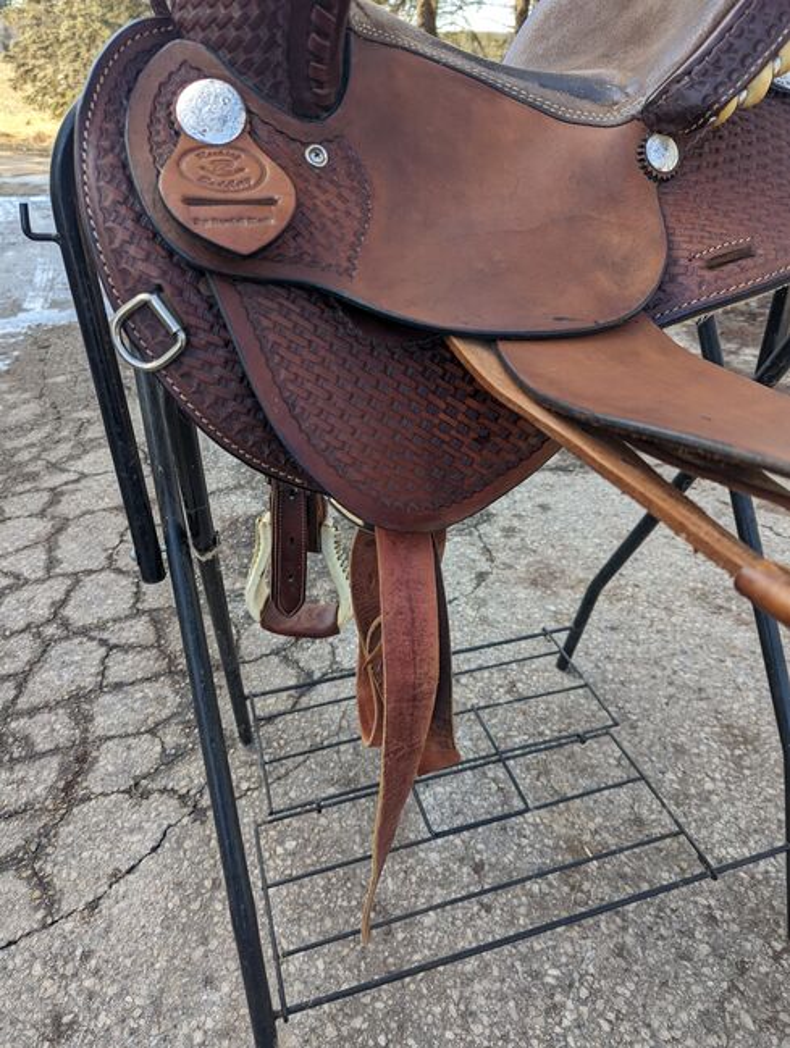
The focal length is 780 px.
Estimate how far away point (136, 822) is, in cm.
117.9
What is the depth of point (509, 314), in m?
0.628
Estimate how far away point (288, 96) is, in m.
0.616
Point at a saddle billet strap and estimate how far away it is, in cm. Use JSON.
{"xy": [401, 674], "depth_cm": 69.8}
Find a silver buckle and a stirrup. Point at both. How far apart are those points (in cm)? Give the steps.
Silver buckle: at (163, 322), depth ~ 59.0 cm
Stirrup: at (264, 565), depth ~ 90.0 cm
Gap in the image plane ~ 20.3 cm
Depth gap = 90.0 - 59.0 = 31.0 cm
Distance = sqrt(gap in the image plane**2 + depth gap**2) = sqrt(20.3**2 + 31.0**2) = 37.1 cm
